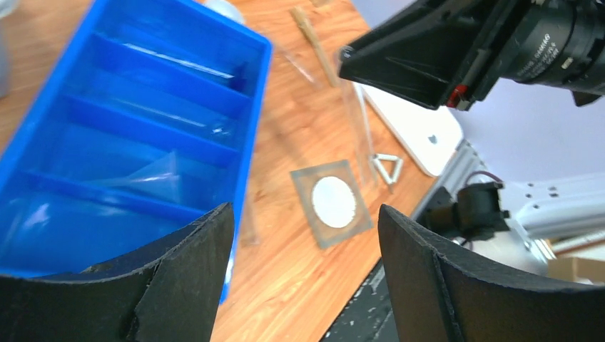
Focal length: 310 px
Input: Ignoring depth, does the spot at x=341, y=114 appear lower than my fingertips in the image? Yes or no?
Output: No.
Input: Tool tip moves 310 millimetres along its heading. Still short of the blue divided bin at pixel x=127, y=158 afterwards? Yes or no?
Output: No
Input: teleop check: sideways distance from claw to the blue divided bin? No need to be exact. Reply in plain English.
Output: It's 209 millimetres to the left.
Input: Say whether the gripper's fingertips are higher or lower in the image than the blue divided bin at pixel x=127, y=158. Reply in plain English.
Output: The gripper's fingertips are lower in the image.
